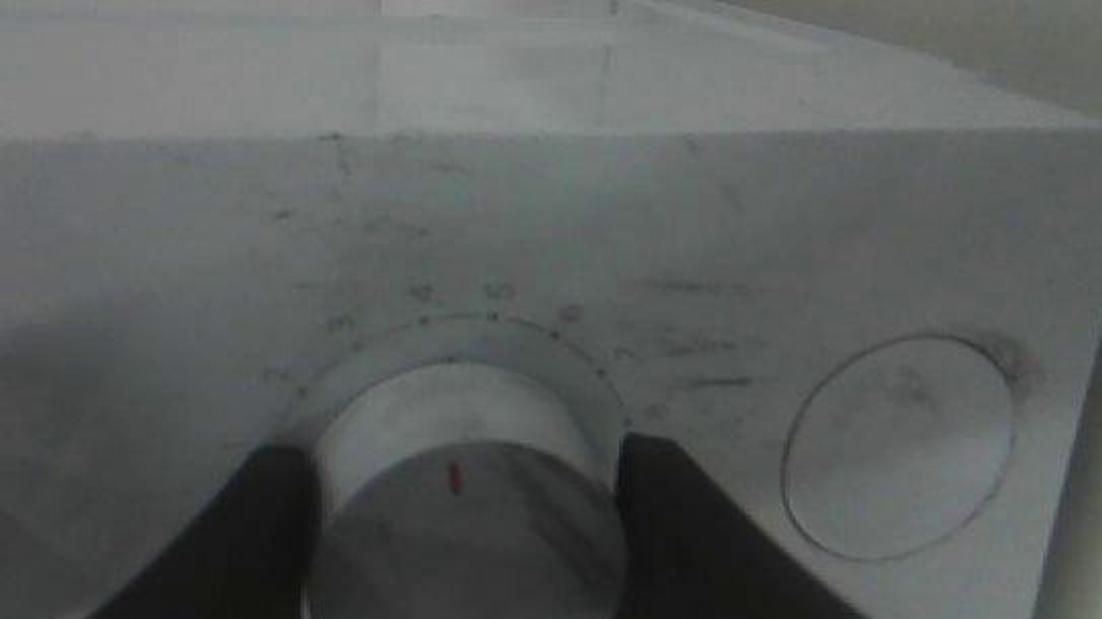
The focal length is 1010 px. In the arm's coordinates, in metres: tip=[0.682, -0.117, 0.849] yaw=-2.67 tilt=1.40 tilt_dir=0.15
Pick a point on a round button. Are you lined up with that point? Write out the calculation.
Round button: pixel (902, 443)
Where the gripper would land if lowered vertically: (455, 516)
Offset right in the picture: about -0.007 m (as if seen from straight overhead; perspective puts the point's pixel right of the landing spot)
Offset up in the picture: about 0.005 m
Picture right, in the arm's axes = (cos(yaw), sin(yaw)) = (cos(-2.67), sin(-2.67)) = (-0.891, -0.454)
Picture up, in the arm's axes = (-sin(yaw), cos(yaw)) = (0.454, -0.891)
Move = offset right * picture right + offset up * picture up = -0.007 * (-0.891, -0.454) + 0.005 * (0.454, -0.891) = (0.009, -0.001) m
New position = tip + move = (0.682, -0.117) + (0.009, -0.001) = (0.691, -0.118) m
Length of the move = sqrt(0.009^2 + (-0.001)^2) = 0.009 m
Lined up (within 0.02 m)? 0.009 < 0.02, so yes
